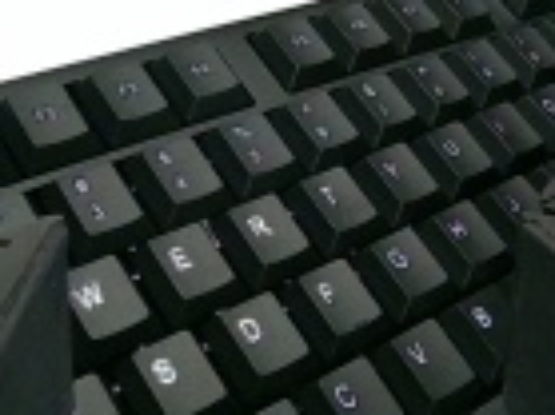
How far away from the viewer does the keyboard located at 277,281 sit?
around 172 millimeters

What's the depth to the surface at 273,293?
around 172 millimeters

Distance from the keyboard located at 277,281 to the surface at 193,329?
around 20 millimeters

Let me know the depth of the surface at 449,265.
around 188 millimeters

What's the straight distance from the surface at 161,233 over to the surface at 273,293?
around 25 millimeters

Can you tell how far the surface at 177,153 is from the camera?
around 177 millimeters

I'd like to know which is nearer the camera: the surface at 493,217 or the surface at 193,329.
the surface at 193,329

